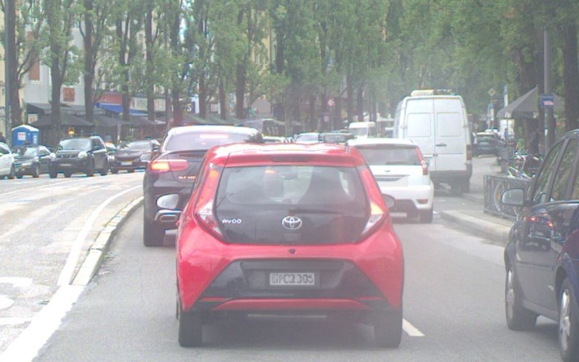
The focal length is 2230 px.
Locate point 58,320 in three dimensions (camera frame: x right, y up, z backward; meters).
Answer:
(-1.91, -1.14, -18.44)

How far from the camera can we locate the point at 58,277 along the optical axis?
23522 millimetres

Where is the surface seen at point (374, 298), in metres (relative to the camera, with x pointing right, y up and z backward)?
(0.59, -0.80, -15.38)

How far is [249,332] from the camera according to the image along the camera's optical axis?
51.3ft

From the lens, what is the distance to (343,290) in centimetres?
1535

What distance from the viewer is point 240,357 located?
1540 centimetres

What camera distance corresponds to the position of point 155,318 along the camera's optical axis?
18.7 metres

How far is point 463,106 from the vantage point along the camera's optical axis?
57.5 metres

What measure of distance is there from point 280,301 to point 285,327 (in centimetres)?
56

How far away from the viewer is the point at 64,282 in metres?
22.6

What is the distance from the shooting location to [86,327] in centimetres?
1774

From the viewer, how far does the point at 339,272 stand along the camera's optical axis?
50.1 feet

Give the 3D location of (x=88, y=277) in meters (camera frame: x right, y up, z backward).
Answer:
(-2.12, -1.01, -23.46)
